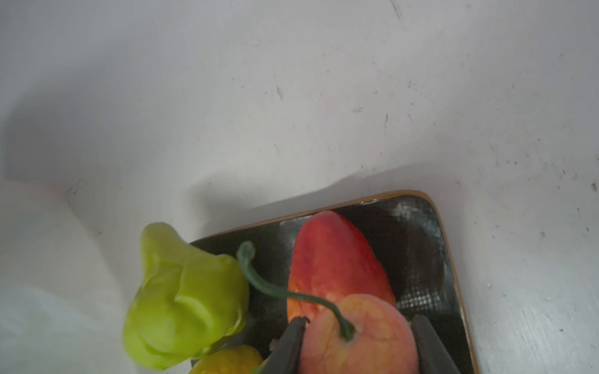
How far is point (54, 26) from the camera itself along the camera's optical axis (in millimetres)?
327

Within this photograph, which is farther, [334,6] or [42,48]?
[42,48]

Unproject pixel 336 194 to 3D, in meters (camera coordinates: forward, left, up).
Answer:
(0.171, -0.026, -0.005)

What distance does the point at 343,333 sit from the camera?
0.08 meters

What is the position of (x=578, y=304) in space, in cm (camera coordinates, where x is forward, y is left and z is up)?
(11.3, -13.8, -5.4)

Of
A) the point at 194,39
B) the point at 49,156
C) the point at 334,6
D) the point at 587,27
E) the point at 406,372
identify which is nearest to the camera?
the point at 406,372

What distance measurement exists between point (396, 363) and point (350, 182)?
10.8 centimetres

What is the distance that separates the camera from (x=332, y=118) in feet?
0.56

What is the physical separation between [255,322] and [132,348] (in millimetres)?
66

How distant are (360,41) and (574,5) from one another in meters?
0.11

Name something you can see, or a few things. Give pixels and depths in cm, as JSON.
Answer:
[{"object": "pink-orange peach", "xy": [361, 360], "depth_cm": 7.1}, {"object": "dark square plate", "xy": [446, 264], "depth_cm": 12.8}]

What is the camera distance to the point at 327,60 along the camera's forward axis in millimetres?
173

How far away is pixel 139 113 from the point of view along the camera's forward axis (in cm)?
26.0

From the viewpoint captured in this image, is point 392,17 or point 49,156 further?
point 49,156

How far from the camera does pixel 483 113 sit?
5.15 inches

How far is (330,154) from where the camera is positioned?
172mm

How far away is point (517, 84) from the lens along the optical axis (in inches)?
4.85
